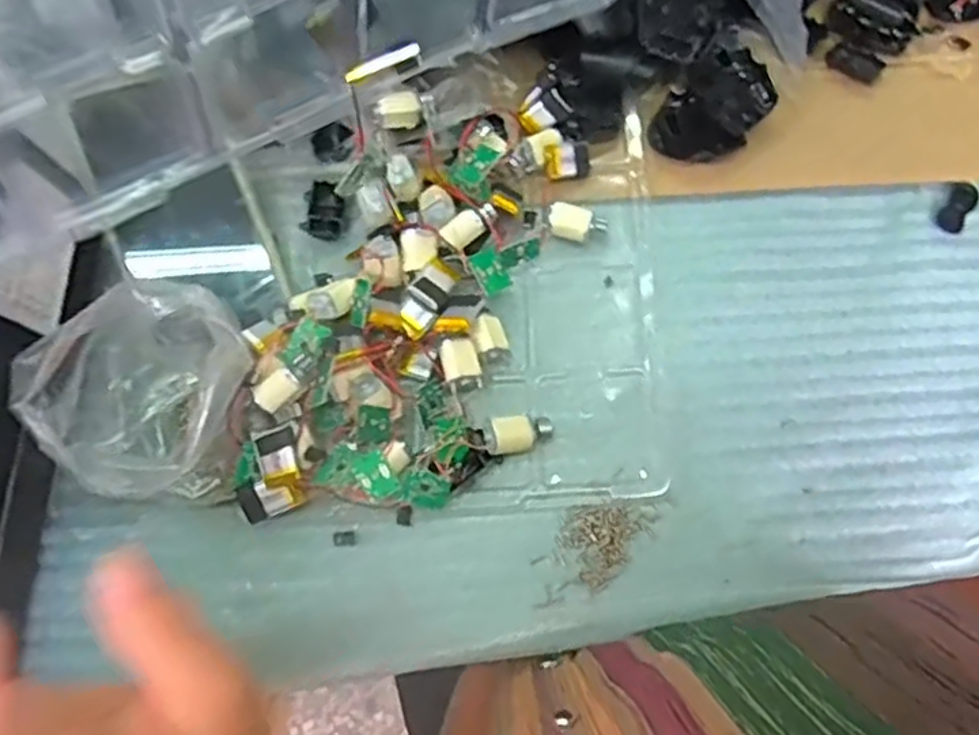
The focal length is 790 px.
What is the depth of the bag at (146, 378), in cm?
41.4
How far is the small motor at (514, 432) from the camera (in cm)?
45.1
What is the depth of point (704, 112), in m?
0.501
